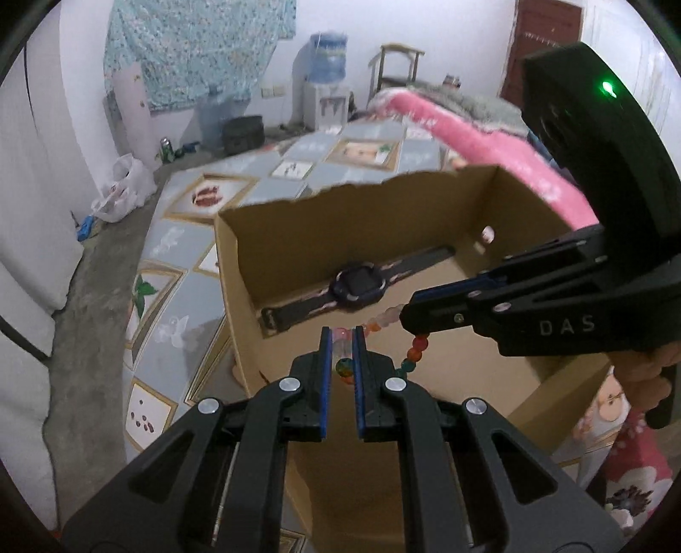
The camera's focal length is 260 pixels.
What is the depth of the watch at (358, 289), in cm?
26.6
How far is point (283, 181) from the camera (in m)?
0.392
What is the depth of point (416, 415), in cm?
6.3
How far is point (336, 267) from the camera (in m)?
0.255
